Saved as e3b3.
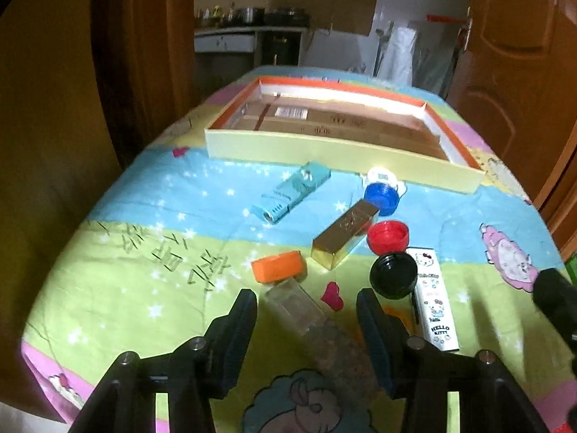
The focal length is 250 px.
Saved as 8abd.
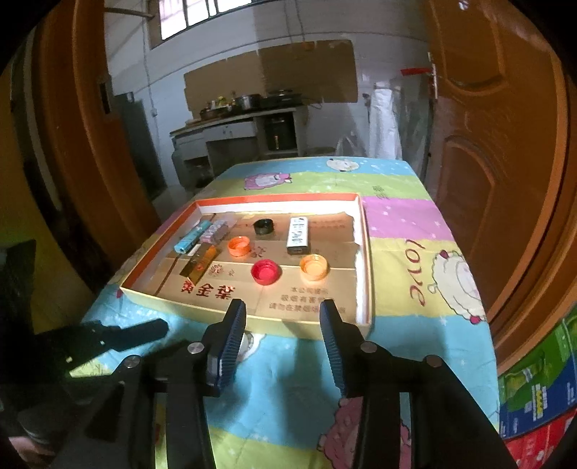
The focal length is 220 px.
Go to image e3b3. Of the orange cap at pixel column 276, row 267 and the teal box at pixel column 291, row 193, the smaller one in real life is the orange cap.
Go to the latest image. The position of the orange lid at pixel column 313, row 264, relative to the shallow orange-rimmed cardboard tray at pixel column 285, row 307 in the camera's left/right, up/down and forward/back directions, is 3.2 centimeters right, 4.1 centimeters up and 2.6 centimeters forward.
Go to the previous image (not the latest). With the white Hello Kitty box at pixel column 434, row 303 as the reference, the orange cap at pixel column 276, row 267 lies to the left in the picture.
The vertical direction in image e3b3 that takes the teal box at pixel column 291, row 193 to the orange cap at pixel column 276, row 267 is down.
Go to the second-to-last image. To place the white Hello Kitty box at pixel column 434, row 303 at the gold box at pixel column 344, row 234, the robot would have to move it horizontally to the left in the image.
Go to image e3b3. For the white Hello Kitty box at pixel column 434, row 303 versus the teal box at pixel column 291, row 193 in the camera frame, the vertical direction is down.
